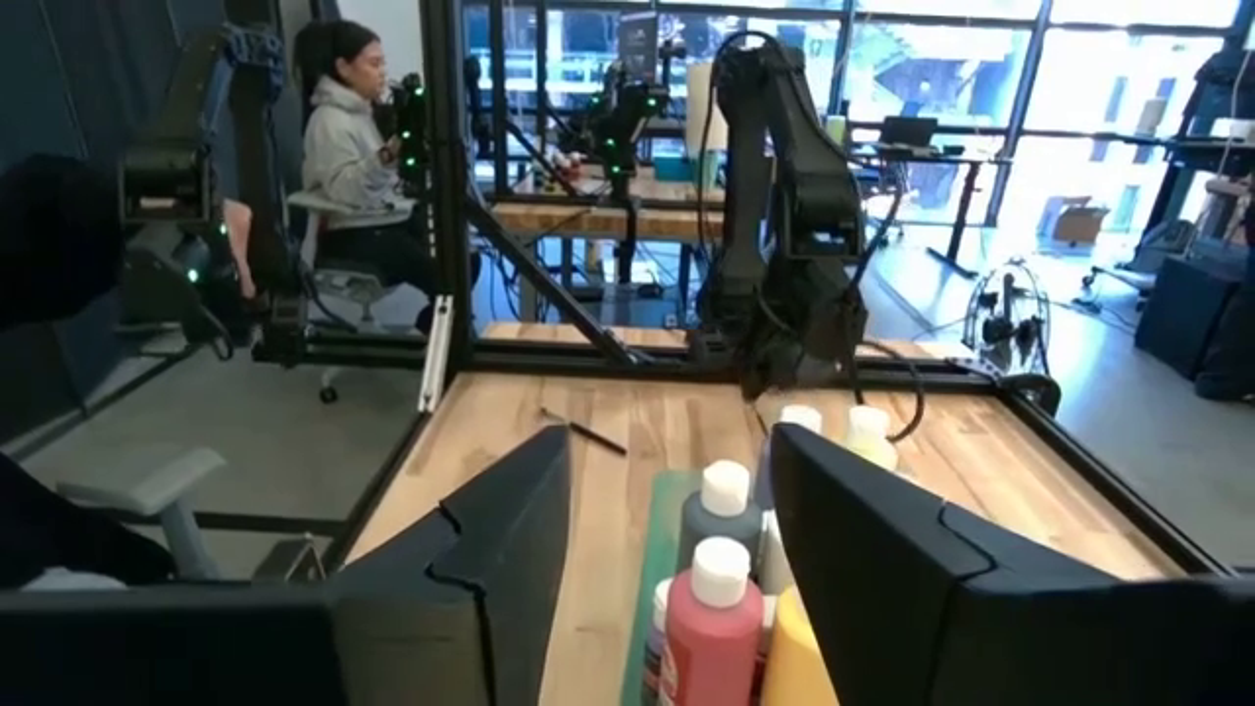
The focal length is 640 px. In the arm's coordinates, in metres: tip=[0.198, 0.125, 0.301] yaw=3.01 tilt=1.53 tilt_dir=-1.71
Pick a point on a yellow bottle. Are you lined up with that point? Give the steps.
Yellow bottle: at (799, 654)
Where the gripper would land, going straight down: below the image
Offset right in the image ≈ 0.070 m
Offset up in the image ≈ 0.128 m
Image right, in the arm's axes = (cos(yaw), sin(yaw)) = (cos(3.01), sin(3.01)) = (-0.991, 0.131)
Image up, in the arm's axes = (-sin(yaw), cos(yaw)) = (-0.131, -0.991)
Move = offset right × image right + offset up × image up = 0.070 × (-0.991, 0.131) + 0.128 × (-0.131, -0.991) = (-0.086, -0.118) m
Goal = tip + move = (0.198, 0.125) + (-0.086, -0.118) = (0.112, 0.007) m
Distance to move = √((-0.086)² + (-0.118)²) = 0.146 m
Lined up (within 0.02 m)? 0.146 ≥ 0.02, so no
